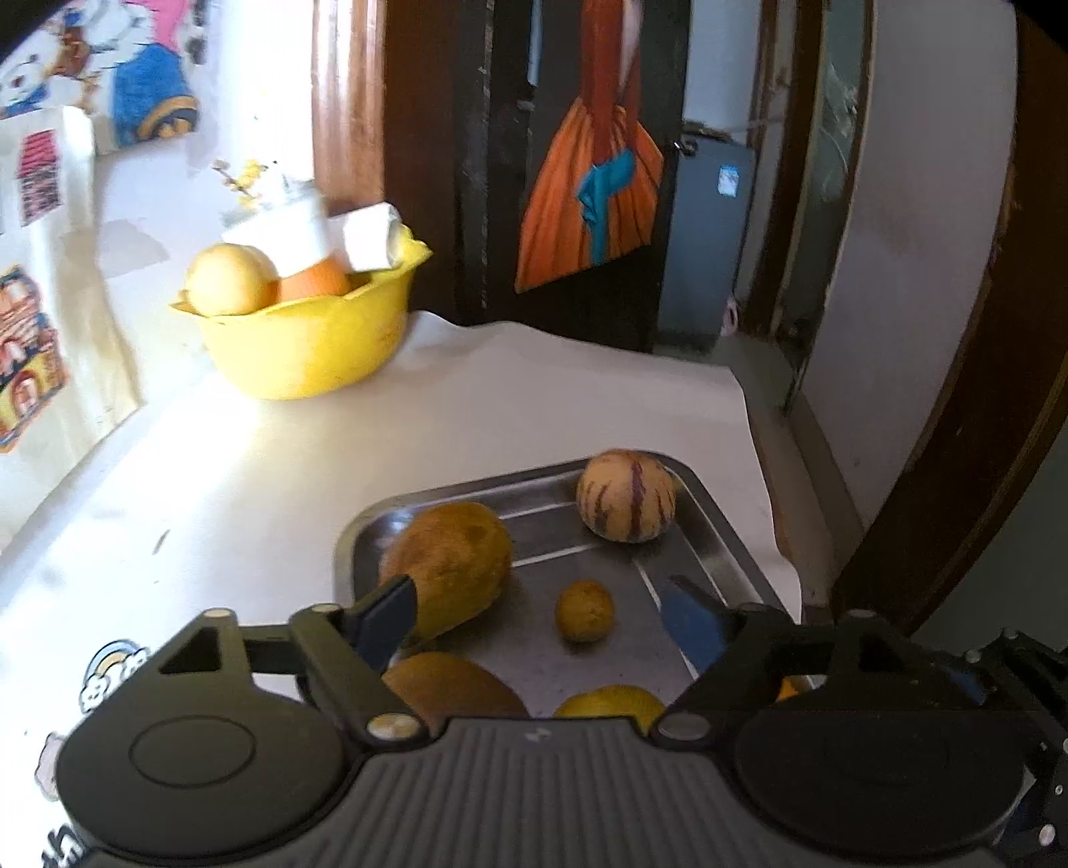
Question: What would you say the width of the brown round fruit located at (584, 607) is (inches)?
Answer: 1.0

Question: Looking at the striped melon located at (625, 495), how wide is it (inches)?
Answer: 2.0

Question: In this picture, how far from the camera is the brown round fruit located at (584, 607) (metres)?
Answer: 0.212

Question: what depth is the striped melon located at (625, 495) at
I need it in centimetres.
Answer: 23.9

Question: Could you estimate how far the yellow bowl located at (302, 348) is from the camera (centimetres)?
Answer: 30.9

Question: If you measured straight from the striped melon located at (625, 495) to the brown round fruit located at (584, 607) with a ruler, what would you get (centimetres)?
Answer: 5.9

